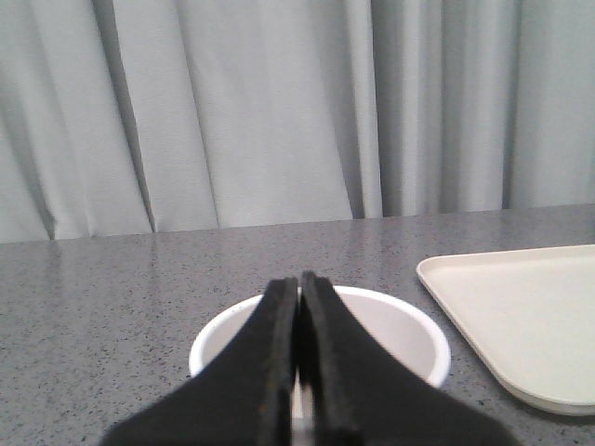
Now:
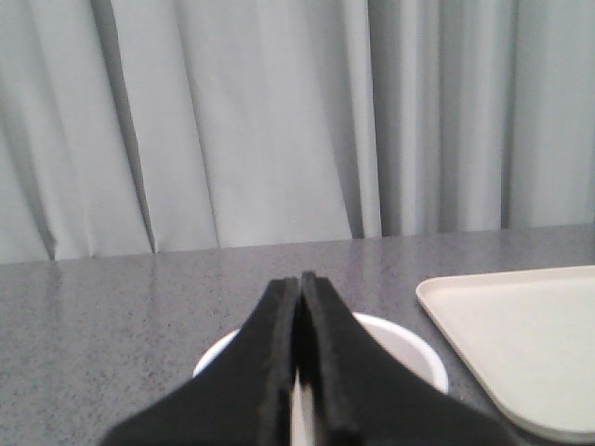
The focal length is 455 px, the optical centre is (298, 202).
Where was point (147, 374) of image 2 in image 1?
[148, 349]
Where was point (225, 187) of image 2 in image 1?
[225, 167]
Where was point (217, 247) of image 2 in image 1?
[217, 227]
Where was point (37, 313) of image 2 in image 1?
[38, 291]
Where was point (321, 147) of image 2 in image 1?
[322, 126]
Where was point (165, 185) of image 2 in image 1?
[164, 164]
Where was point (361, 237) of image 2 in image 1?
[361, 217]
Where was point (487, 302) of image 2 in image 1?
[488, 280]
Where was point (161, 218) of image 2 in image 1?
[161, 198]
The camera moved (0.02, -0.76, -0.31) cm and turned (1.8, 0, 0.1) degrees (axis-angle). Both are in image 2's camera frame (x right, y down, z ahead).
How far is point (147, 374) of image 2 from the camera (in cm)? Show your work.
In image 1: (148, 349)
Lens distortion: small
Corrected for the turn = (148, 349) rotated by (-1.8, 0, -0.1) degrees = (147, 365)
Disparity in y = 365 - 374 = -9 px, too small to triangulate
Estimated depth ≈ 33.9 cm
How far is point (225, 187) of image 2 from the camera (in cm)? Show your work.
In image 1: (225, 167)
Lens distortion: small
Corrected for the turn = (225, 167) rotated by (-1.8, 0, -0.1) degrees = (225, 181)
Disparity in y = 181 - 187 = -6 px, too small to triangulate
Estimated depth ≈ 64.1 cm
